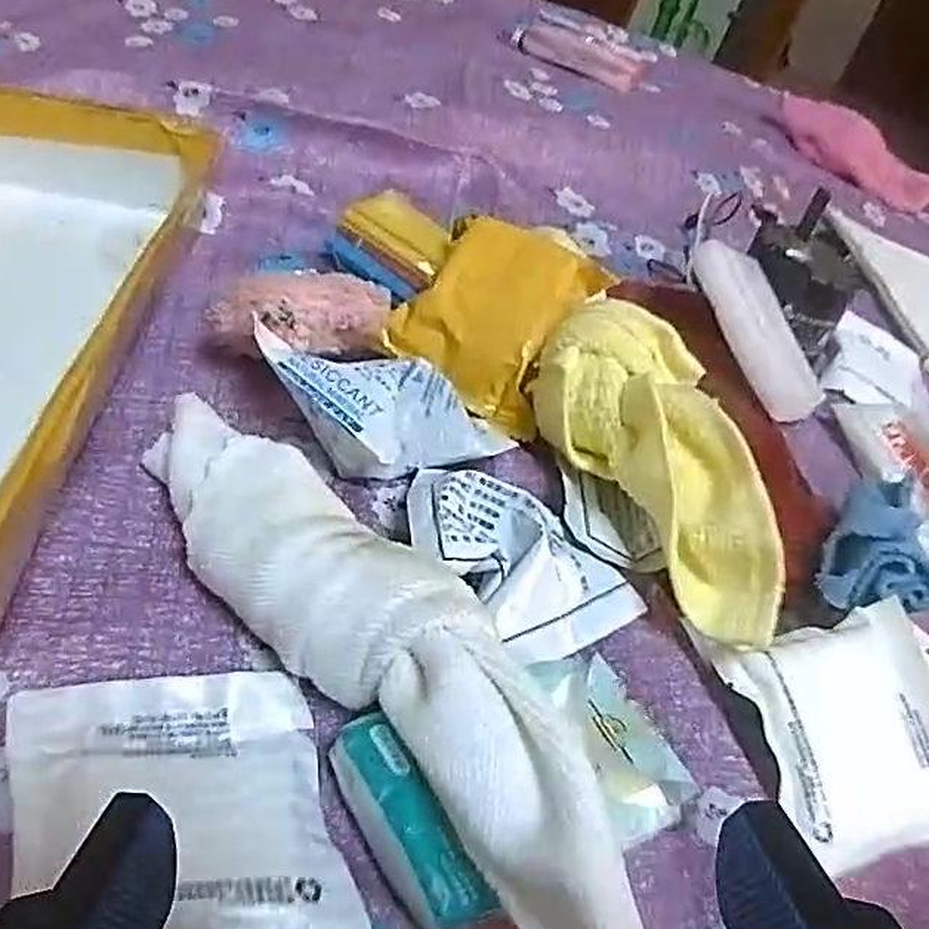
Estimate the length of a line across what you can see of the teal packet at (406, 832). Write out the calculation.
Actual size ≈ 5.3 cm
Endpoints: (343, 725), (463, 927)
Size in the image = sqrt((463 - 343)^2 + (927 - 725)^2) = 235 px
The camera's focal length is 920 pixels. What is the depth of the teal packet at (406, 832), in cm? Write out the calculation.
Distance from the camera = focal length * actual size / size in the image = 920 * 5.3 / 235 = 20.7 cm
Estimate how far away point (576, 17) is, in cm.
58.5
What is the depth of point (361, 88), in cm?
42.2
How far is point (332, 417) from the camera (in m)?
0.25
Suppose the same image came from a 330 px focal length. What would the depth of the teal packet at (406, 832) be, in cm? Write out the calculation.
Distance from the camera = focal length * actual size / size in the image = 330 * 5.3 / 235 = 7.4 cm
